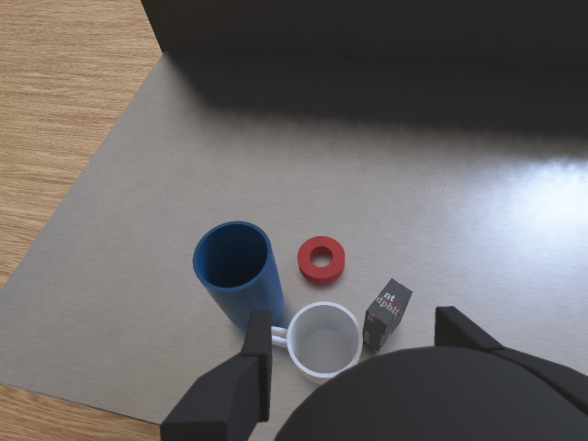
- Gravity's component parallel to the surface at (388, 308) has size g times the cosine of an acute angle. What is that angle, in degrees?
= 90
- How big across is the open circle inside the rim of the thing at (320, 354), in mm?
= 72
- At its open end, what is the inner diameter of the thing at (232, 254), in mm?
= 75
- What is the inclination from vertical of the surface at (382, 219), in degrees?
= 90
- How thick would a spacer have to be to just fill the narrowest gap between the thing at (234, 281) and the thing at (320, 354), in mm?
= 12
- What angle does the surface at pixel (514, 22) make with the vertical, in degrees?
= 0
